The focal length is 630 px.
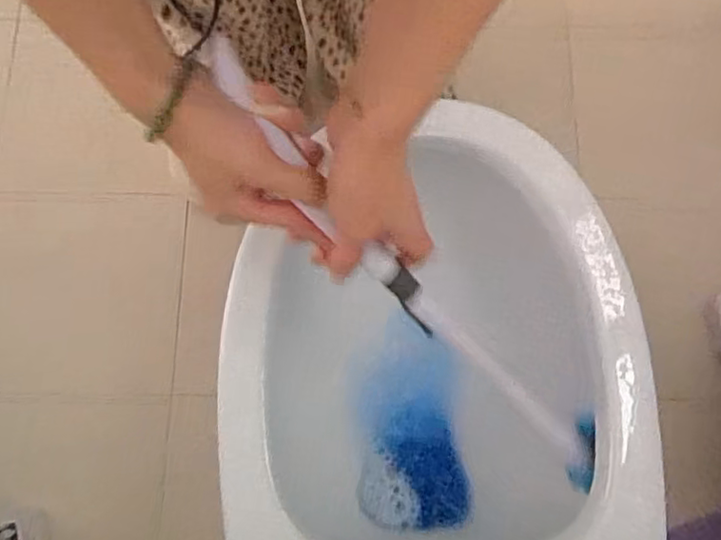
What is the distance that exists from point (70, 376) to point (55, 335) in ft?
0.230

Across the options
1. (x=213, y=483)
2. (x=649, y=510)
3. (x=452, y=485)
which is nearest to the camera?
(x=649, y=510)

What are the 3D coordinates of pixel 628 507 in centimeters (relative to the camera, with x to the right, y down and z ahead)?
(20.5, 18.1, 48.0)

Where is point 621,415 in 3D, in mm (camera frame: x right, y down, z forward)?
(209, 117, 503)

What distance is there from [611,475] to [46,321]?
839 mm

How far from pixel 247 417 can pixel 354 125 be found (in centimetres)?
25.8

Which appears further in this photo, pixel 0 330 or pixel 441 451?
pixel 0 330

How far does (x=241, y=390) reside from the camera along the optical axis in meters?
0.499

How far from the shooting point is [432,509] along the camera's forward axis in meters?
0.644

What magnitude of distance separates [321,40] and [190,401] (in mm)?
549

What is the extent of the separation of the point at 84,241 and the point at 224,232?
24.1 cm

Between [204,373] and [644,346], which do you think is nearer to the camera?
[644,346]

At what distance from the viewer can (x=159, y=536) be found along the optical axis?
0.861m

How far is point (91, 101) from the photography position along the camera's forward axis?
1.049m

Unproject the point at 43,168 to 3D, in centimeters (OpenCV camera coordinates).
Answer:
(-51.4, -16.4, 101.8)

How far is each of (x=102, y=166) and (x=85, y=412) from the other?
401 mm

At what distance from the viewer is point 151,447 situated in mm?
912

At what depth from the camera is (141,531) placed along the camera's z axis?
2.803 ft

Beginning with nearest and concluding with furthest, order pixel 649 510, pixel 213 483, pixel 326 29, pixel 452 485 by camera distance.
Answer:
pixel 649 510 < pixel 452 485 < pixel 326 29 < pixel 213 483

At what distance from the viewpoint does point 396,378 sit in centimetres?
68.7

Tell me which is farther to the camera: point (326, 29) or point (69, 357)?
point (69, 357)

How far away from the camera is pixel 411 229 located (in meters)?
0.415

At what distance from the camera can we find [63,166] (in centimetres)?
103.1
